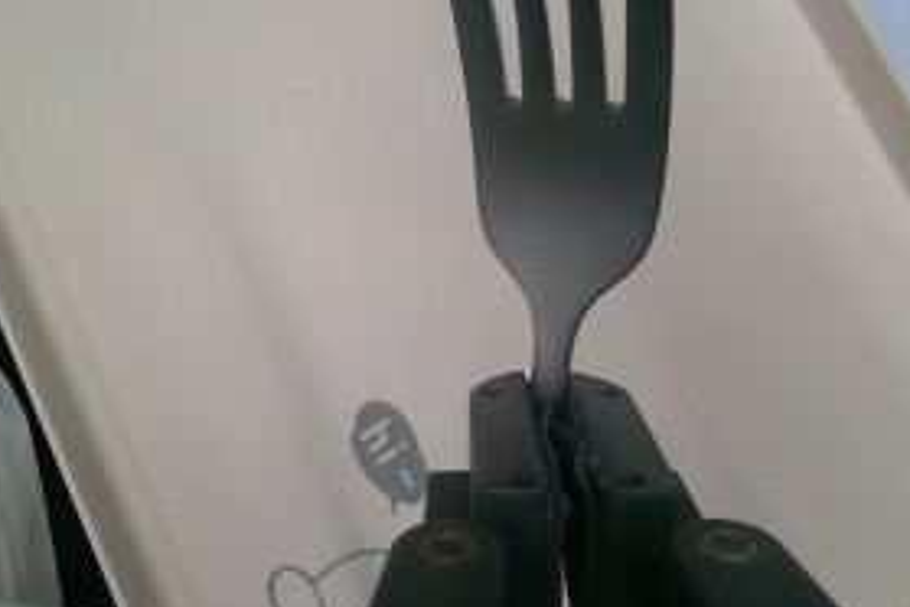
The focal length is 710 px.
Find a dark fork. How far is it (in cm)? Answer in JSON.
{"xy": [565, 155], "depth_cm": 9.2}
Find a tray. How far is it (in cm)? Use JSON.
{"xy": [200, 151], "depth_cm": 22.3}
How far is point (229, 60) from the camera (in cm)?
22.6
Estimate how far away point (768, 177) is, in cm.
21.5
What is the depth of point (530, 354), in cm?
21.3
